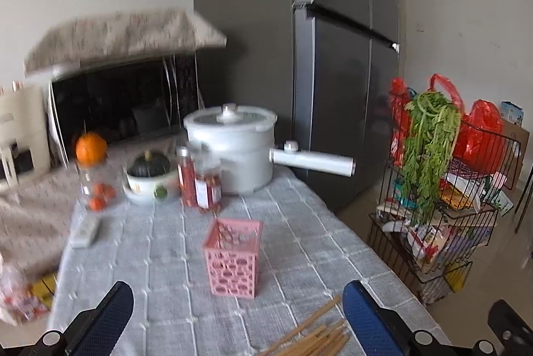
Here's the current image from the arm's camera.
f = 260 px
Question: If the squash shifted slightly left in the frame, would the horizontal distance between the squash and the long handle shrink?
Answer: No

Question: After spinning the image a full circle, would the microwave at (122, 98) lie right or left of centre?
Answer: Left

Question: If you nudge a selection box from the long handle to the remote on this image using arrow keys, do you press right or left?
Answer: Left

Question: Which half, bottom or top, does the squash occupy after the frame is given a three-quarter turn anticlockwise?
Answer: Top

